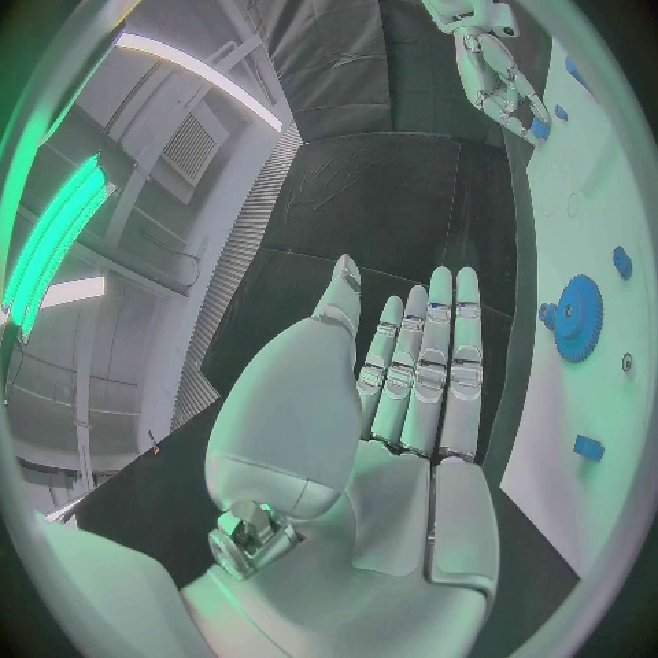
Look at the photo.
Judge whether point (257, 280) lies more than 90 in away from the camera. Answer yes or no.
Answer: No.
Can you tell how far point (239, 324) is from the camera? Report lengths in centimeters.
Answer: It's about 90.4 cm away.
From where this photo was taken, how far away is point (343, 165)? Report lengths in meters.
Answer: It's 0.884 m away.
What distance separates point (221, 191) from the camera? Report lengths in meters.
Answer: Estimated at 1.345 m.
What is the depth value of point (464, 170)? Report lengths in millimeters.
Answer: 612 mm, roughly.
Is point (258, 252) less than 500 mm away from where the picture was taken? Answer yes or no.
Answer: No.
